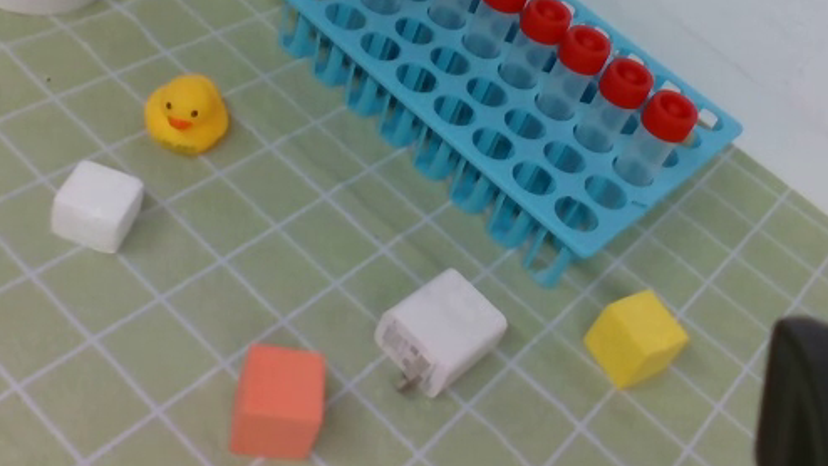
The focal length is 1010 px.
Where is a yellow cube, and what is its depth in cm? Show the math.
Location: (636, 337)
Endpoints: (601, 366), (668, 310)
Size in the image = √((668 − 601)² + (366 − 310)²) = 87 px
Real size ≈ 4.8 cm
Depth = focal length × real size / size in the image = 1010 × 4.8 / 87 = 55.7 cm
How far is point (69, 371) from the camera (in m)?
0.473
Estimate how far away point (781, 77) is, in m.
0.722
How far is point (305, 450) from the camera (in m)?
0.464
